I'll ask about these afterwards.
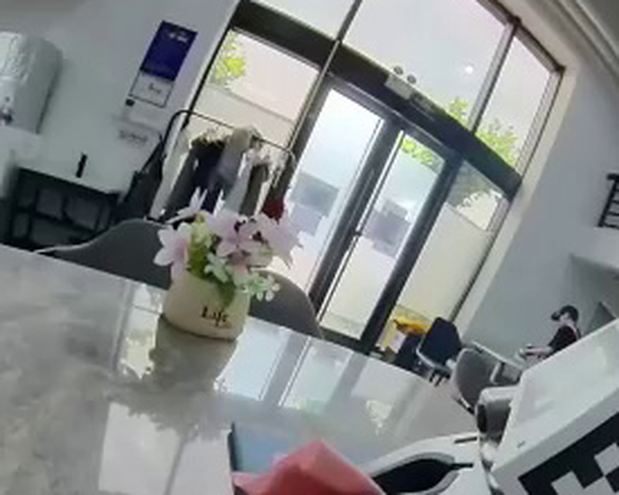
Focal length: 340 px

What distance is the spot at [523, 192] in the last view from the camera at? 3.69m
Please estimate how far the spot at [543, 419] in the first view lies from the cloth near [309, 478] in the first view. 0.12m
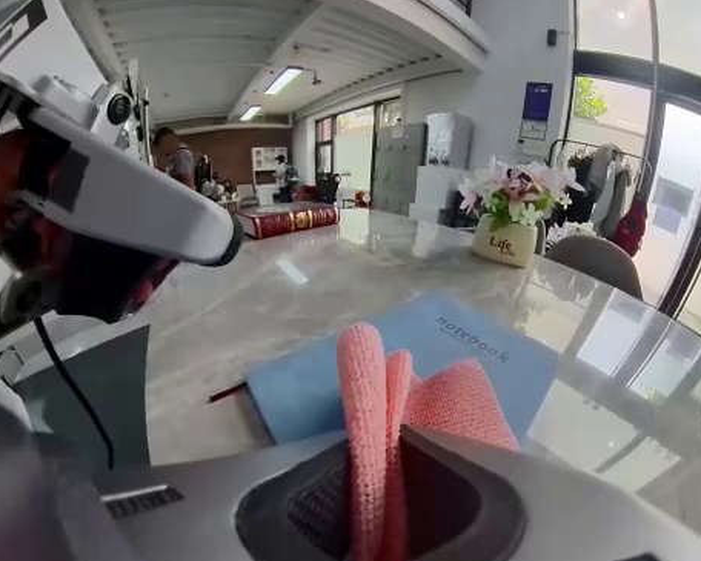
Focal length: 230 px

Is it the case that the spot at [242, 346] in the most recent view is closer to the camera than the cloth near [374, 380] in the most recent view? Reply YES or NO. NO
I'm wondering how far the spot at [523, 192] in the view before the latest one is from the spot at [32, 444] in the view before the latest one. 4.46m
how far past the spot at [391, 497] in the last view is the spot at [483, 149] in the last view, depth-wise 2.36m
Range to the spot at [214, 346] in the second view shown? 0.19m
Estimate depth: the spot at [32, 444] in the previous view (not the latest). 0.15m
